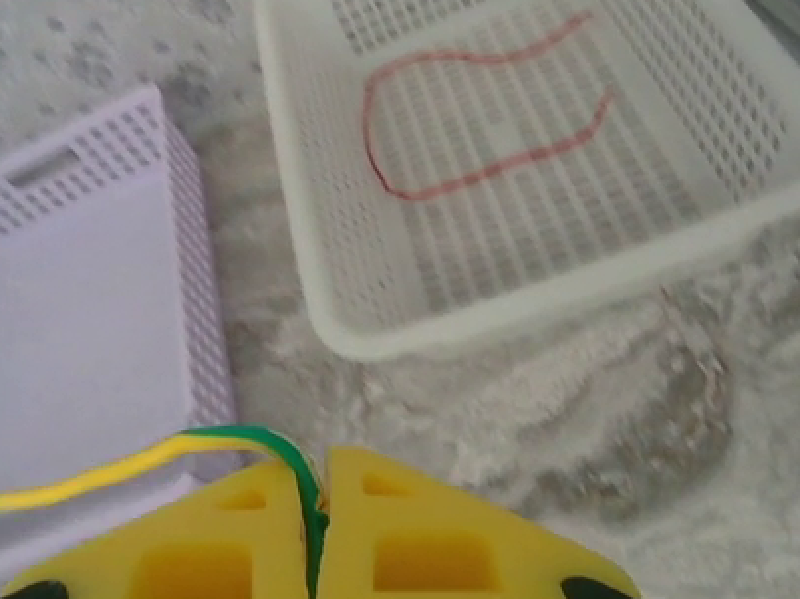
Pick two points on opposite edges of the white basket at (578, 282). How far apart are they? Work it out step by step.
Actual size: about 26.6 cm
Edges: (287, 203), (742, 1)
Size in pixels = sqrt((742 - 287)^2 + (203 - 1)^2) = 498 px
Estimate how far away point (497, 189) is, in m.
0.520
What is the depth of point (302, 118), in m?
0.512
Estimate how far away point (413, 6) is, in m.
0.614
